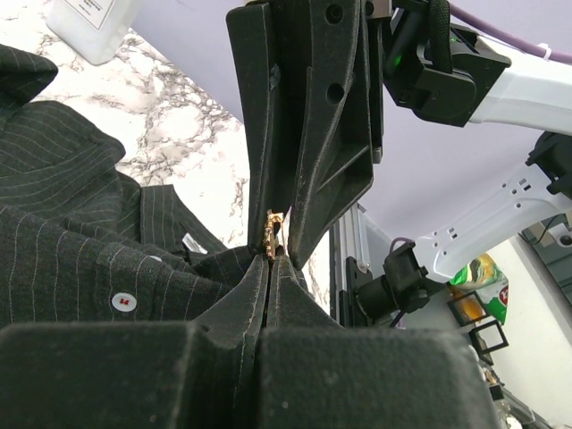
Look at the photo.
What distance is point column 380, row 63 from the camera at? Roughly is fine.
Answer:
approximately 7 inches
What distance is point column 219, row 118 from the camera at? Roughly is fine.
Answer:
approximately 25 inches
What distance is point column 172, row 282 from the camera at? Roughly is fine.
Answer:
approximately 7 inches
